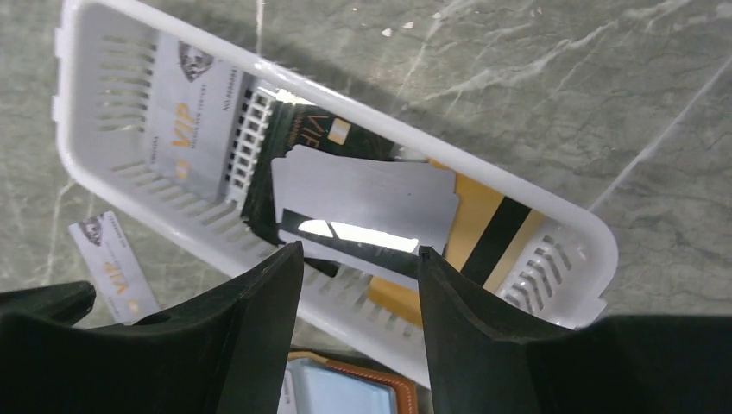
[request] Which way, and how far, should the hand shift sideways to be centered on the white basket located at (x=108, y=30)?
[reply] It comes to 13.2 cm to the left.
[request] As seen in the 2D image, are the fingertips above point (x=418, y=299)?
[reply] Yes.
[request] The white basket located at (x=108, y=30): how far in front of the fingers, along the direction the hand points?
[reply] 11.1 cm along the approach axis.
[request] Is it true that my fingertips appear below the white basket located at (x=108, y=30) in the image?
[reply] Yes.
